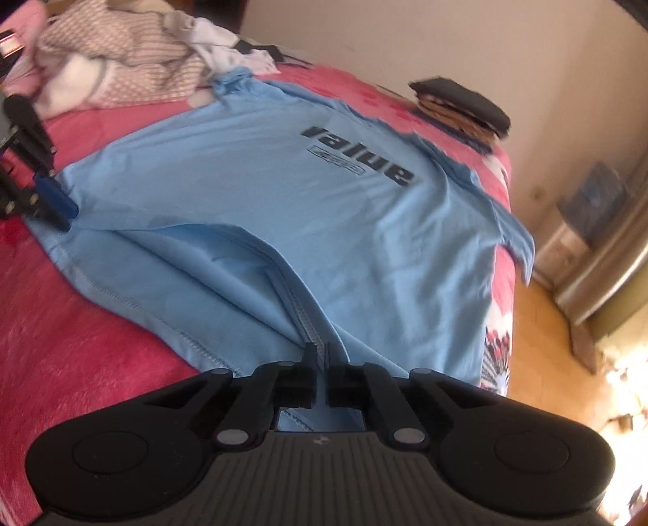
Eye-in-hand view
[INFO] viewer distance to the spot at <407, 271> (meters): 0.267
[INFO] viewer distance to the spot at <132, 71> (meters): 0.334
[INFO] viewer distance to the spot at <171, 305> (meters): 0.186
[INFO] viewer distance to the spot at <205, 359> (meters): 0.171
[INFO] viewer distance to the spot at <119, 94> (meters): 0.329
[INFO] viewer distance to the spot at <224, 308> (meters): 0.197
